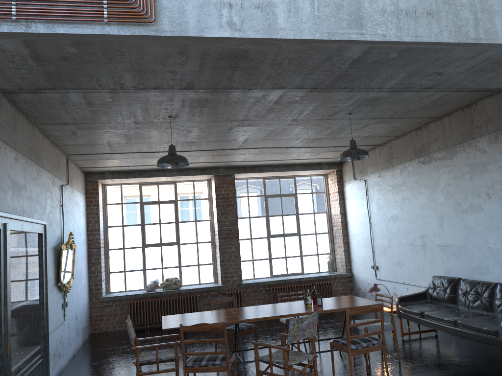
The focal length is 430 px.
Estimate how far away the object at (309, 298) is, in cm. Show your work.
Endpoints: (307, 289), (310, 306)
True span ~ 25.9 cm
Span in pixels = sqrt((310 - 307)**2 + (306 - 289)**2) = 17 px
Depth = focal length * true span / span in pixels = 430 * 25.9 / 17 = 655.1 cm
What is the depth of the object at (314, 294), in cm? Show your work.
Endpoints: (313, 284), (314, 305)
True span ~ 32.1 cm
Span in pixels = sqrt((314 - 313)**2 + (305 - 284)**2) = 21 px
Depth = focal length * true span / span in pixels = 430 * 32.1 / 21 = 657.3 cm
